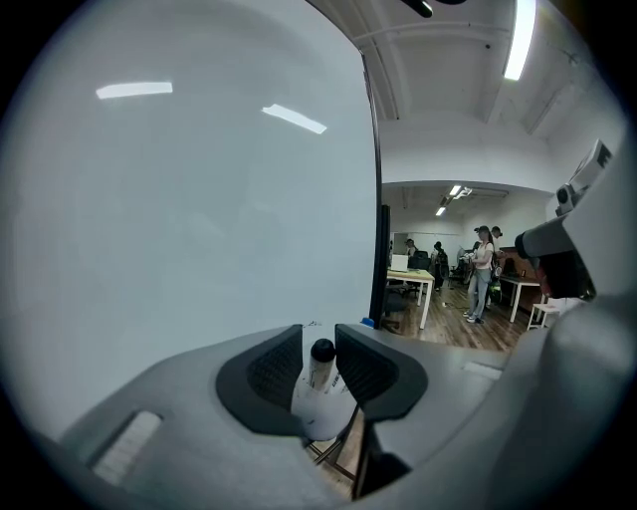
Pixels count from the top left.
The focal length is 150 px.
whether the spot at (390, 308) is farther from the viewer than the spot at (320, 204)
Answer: Yes
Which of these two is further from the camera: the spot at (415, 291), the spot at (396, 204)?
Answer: spot at (396, 204)
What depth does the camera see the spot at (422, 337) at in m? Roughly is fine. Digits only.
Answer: 1.6
